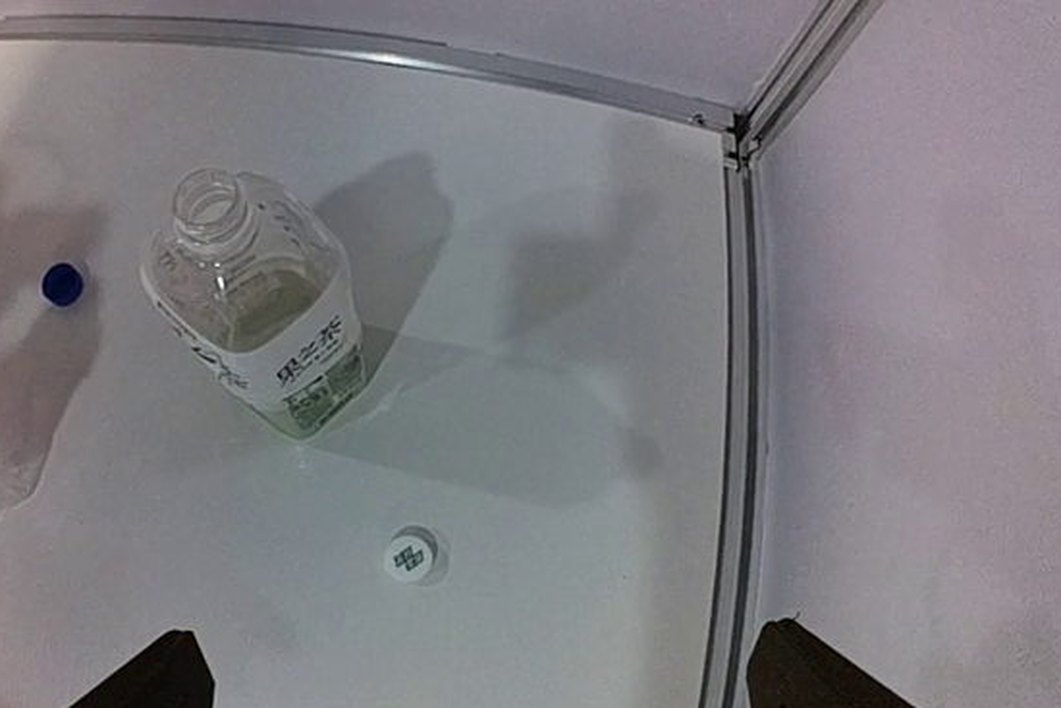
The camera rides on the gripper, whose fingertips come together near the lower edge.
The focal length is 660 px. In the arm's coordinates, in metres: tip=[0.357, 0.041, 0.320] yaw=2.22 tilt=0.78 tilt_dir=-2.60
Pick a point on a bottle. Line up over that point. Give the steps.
Bottle: pixel (244, 271)
Where the gripper would land: (425, 591)
Gap right in the picture ≈ -0.073 m
Gap up in the picture ≈ 0.123 m
Picture right, in the arm's axes = (cos(yaw), sin(yaw)) = (cos(2.22), sin(2.22)) = (-0.605, 0.797)
Picture up, in the arm's axes = (-sin(yaw), cos(yaw)) = (-0.797, -0.605)
Move = gap right · picture right + gap up · picture up = -0.073 · (-0.605, 0.797) + 0.123 · (-0.797, -0.605) = (-0.054, -0.133) m
Goal = tip + move = (0.357, 0.041) + (-0.054, -0.133) = (0.303, -0.092) m
Distance to move = √((-0.054)² + (-0.133)²) = 0.144 m
Lined up before the move (within 0.02 m)? 0.144 ≥ 0.02, so no
